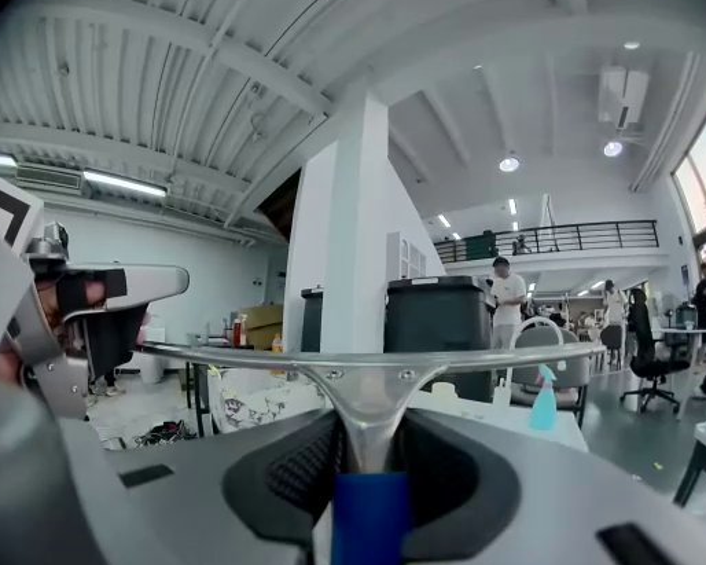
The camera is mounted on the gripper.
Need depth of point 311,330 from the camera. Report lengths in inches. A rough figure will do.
58 inches

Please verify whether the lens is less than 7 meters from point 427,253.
yes

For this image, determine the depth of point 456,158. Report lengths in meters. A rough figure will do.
5.35 meters

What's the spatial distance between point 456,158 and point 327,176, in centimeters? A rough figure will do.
538 centimeters

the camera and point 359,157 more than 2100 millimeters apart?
no

